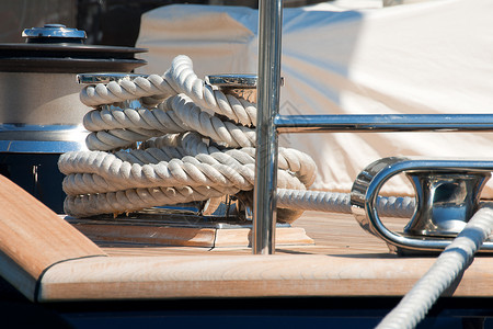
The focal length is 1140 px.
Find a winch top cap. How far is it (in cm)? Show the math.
Pixel: (54, 34)
Opposite edges: (22, 33), (86, 35)
Apparent span = √((86 − 22)² + (35 − 33)²) = 64 px
True span ≈ 11.0 cm
Depth = focal length × true span ÷ apparent span = 1140 × 11.0 ÷ 64 = 195.9 cm
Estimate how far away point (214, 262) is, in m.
1.196
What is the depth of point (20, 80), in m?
1.964
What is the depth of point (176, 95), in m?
1.712
